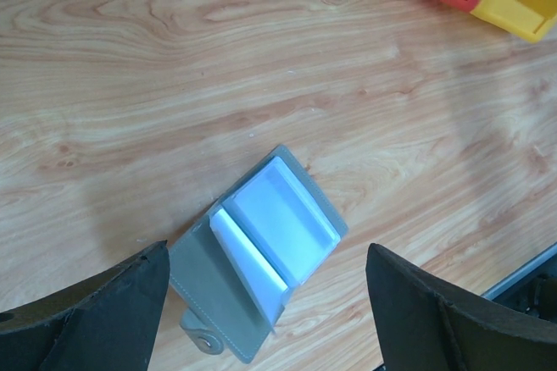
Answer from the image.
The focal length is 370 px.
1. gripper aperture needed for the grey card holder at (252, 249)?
To fit around the grey card holder at (252, 249), the fingers should spread 9.8 cm.
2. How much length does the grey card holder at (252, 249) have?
The estimate for the length of the grey card holder at (252, 249) is 16.4 cm.
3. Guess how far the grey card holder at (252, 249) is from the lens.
The camera depth at the grey card holder at (252, 249) is 29.5 cm.
